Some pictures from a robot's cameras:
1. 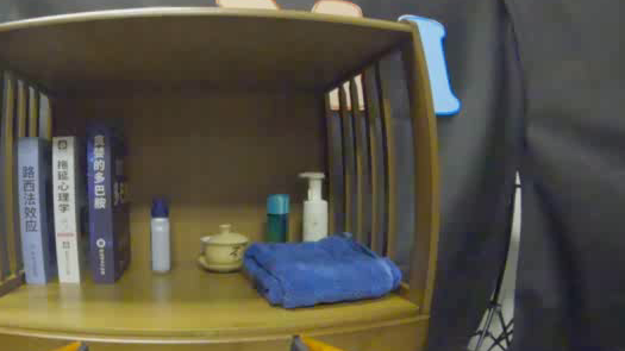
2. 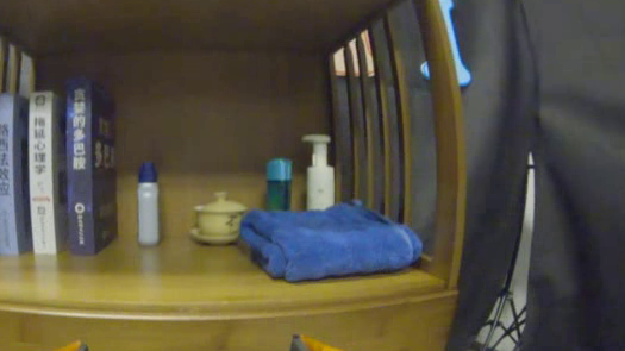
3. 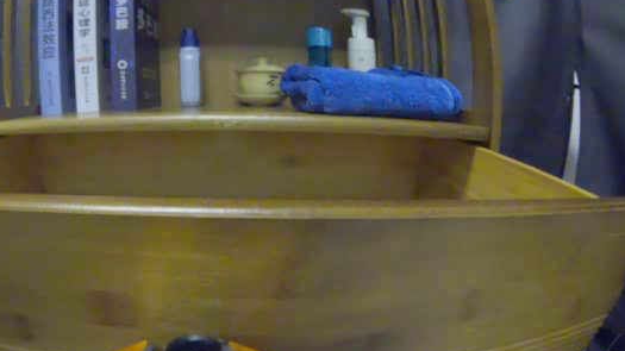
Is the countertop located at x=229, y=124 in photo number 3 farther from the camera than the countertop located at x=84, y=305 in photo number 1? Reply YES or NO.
NO
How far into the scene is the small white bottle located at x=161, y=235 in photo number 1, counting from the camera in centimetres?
58.5
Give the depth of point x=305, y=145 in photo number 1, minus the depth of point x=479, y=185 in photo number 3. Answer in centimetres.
43.2
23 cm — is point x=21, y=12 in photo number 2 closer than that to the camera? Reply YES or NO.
NO
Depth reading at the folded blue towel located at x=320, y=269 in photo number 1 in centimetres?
46.3
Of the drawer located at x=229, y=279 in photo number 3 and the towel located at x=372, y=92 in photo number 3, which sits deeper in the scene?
towel
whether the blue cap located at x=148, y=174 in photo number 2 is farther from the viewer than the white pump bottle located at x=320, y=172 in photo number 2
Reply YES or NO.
NO
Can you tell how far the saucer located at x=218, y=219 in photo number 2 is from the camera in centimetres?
54.3
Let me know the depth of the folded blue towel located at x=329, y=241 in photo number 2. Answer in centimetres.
39.0
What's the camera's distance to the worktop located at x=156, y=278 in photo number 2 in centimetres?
35.6
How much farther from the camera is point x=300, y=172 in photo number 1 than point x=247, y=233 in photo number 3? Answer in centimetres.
65.6
